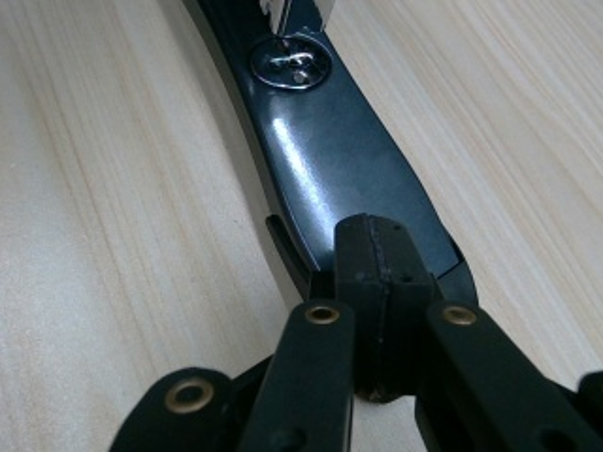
Query: Which of these two is further from the camera: the surface at (x=391, y=434), the surface at (x=340, y=304)? Format: JSON
Result: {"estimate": "surface at (x=391, y=434)"}
Query: Between the surface at (x=146, y=274) and the surface at (x=575, y=373), how far is it in millimetres? Format: JSON
Result: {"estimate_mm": 141}
Query: The surface at (x=477, y=217) is further than the surface at (x=146, y=225) by how much in millimetres? Format: JSON
Result: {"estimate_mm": 25}
Query: I'm wondering how far the surface at (x=146, y=225) is from the surface at (x=340, y=304). In millimetres, please. Format: JSON
Result: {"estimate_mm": 74}
Query: What's the z-distance of the surface at (x=146, y=274) from the camera in millimetres? Format: JSON
Result: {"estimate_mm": 118}
